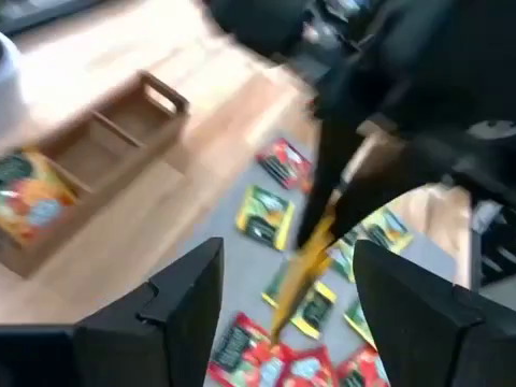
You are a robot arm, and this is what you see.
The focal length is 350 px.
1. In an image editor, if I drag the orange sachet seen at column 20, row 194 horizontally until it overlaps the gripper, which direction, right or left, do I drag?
right
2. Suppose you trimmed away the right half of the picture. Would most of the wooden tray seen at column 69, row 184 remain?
yes
